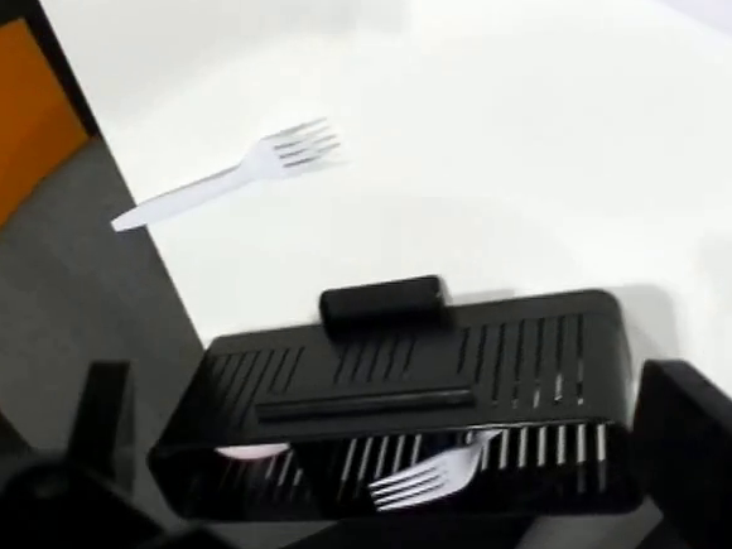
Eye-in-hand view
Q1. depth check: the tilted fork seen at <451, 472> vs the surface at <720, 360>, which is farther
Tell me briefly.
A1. Farther: the surface at <720, 360>

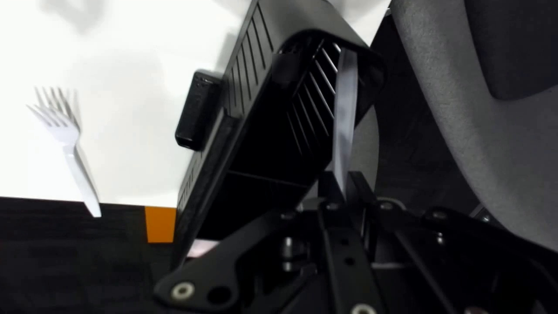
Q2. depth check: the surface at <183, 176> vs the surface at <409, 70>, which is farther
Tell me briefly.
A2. Farther: the surface at <409, 70>

